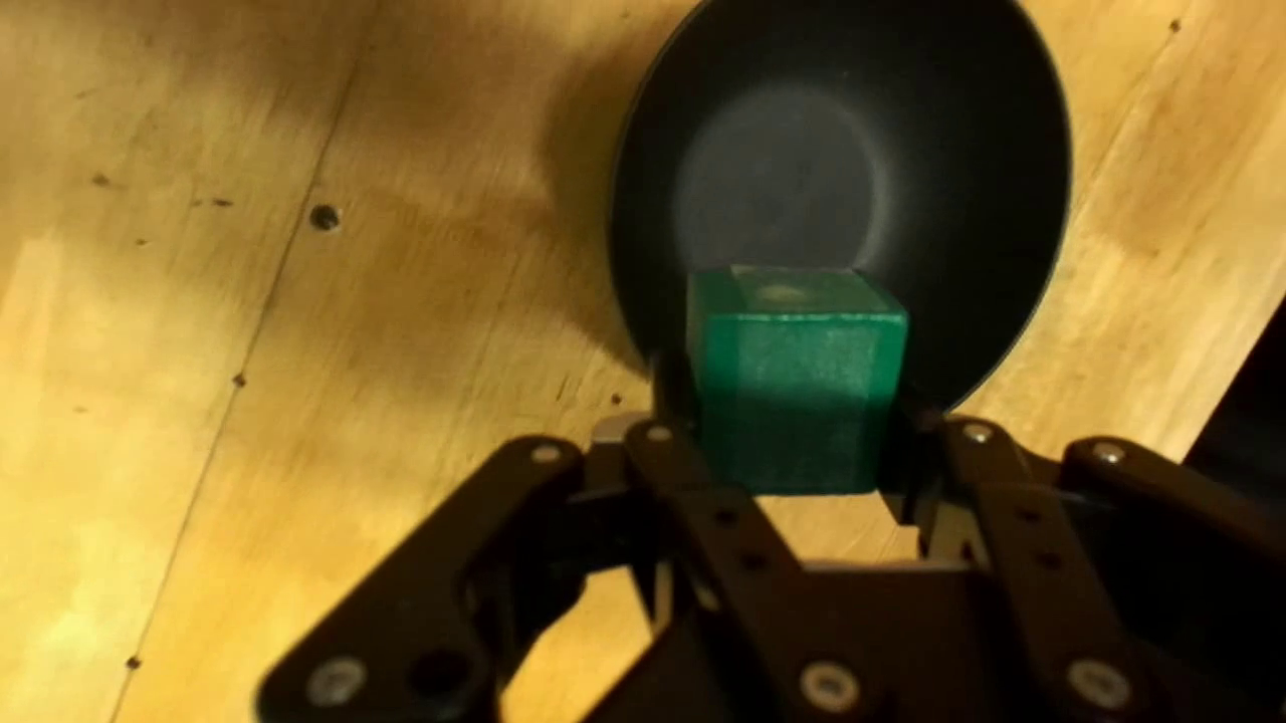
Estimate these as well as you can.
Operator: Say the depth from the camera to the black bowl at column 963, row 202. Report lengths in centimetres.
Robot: 30.0
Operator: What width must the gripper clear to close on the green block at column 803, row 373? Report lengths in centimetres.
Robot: 4.0
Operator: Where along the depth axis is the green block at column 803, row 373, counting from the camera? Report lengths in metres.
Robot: 0.142
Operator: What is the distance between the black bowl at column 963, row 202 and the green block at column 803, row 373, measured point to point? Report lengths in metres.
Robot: 0.199
